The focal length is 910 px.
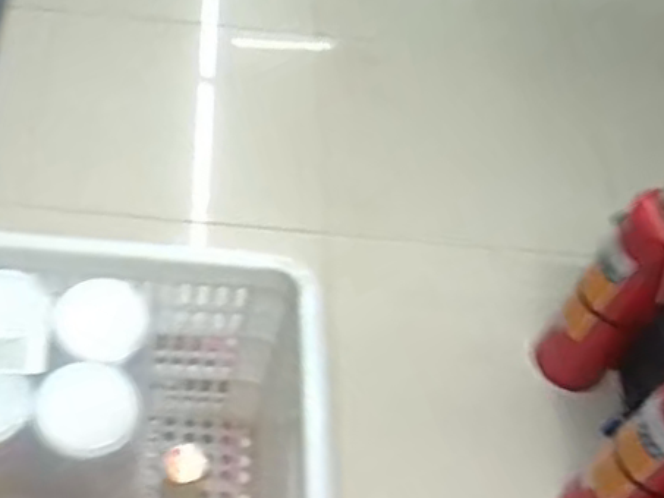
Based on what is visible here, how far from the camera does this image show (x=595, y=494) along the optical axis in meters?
1.39

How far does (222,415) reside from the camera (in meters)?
0.91

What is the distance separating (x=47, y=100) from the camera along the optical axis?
1.71m

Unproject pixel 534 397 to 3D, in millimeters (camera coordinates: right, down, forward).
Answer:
(367, 282, 1783)

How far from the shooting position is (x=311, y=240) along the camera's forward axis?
183.9 centimetres

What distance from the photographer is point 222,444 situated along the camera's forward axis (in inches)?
35.56

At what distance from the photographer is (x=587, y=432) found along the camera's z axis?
1745mm

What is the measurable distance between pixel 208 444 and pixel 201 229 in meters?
0.91

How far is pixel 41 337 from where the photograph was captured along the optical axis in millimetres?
549

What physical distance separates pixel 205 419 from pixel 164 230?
31.95 inches

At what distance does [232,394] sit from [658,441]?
2.082 feet

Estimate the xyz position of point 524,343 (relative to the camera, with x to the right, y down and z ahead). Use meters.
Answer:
(0.344, 0.179, 1.766)

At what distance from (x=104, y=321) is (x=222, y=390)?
1.061 ft

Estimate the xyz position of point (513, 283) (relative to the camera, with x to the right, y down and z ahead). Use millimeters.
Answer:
(320, 66, 1738)

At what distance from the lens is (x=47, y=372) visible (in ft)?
1.76

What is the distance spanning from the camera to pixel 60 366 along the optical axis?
1.776ft

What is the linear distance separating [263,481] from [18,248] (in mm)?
335
